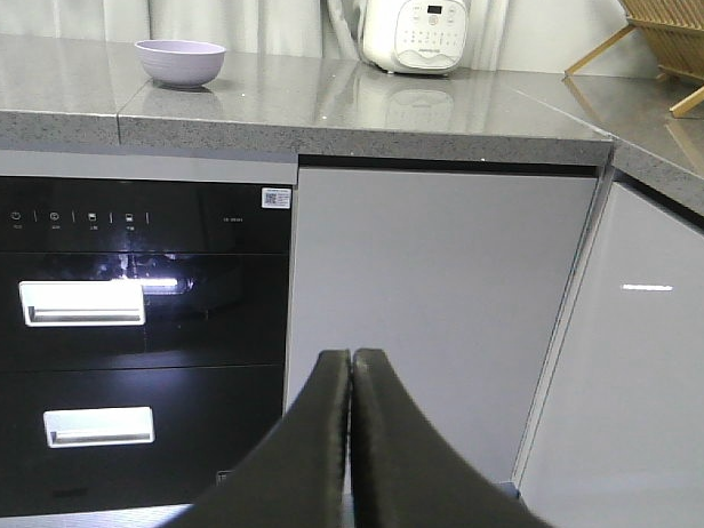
Checking: how far is the point at <166, 250> from my camera right now? No need to be exact.
Answer:
about 825 mm
Next, the distance between the point at <333, 205> and the point at <402, 433>. No need to be exact.
Answer:
about 748 mm
Estimate how far from the lens the point at <442, 353> is. No need to be exact.
Answer:
about 989 mm
Which of the point at <421, 517> and the point at <402, 433> is at the front, depth-wise?
Answer:
the point at <421, 517>
Estimate how far from the lens the point at <404, 376> is. No need to be exact.
Answer:
about 999 mm
is the point at <333, 205> further away than 2000 mm from cam
Answer:
no
Less than 170 mm from the camera: is that where the point at <376, 430> is?
Answer:
yes
Give me the direct distance from the point at <376, 430> to the point at <421, 517>. No need to be exact.
Answer:
about 23 mm
